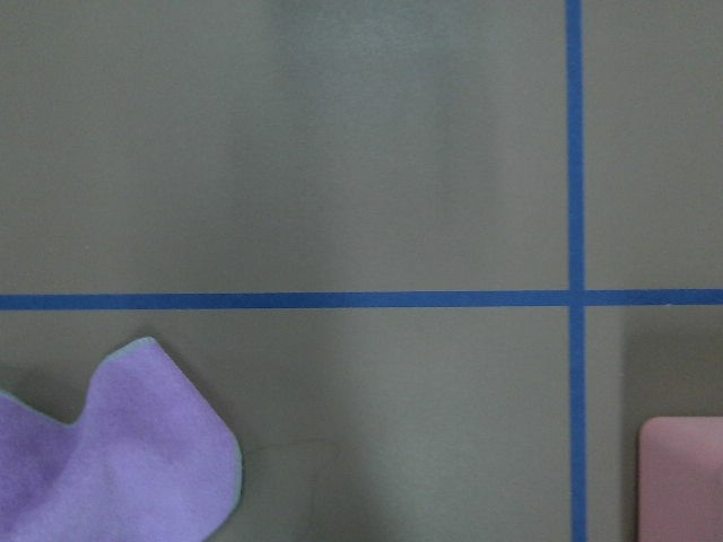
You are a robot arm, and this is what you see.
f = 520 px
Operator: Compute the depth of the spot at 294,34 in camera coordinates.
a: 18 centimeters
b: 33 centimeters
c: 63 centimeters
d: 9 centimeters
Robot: b: 33 centimeters
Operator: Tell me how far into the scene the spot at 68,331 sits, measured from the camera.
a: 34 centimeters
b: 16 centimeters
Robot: a: 34 centimeters
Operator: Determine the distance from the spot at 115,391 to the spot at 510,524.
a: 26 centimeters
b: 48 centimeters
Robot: a: 26 centimeters
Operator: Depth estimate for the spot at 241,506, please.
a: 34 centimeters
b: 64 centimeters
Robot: a: 34 centimeters
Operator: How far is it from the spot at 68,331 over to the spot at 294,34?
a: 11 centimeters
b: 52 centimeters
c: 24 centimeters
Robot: c: 24 centimeters
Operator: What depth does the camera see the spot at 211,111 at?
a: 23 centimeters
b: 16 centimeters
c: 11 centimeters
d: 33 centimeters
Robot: d: 33 centimeters
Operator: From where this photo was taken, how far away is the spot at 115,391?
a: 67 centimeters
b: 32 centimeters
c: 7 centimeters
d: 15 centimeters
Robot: b: 32 centimeters
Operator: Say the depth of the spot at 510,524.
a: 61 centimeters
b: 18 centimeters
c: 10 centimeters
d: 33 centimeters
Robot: d: 33 centimeters
